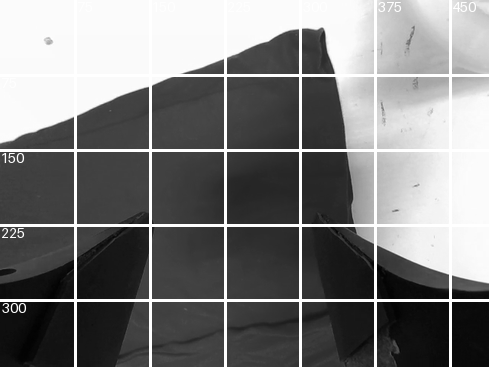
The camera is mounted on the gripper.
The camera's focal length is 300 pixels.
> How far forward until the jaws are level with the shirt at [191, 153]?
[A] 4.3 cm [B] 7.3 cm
[B]
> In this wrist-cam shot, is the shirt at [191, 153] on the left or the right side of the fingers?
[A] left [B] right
[A]
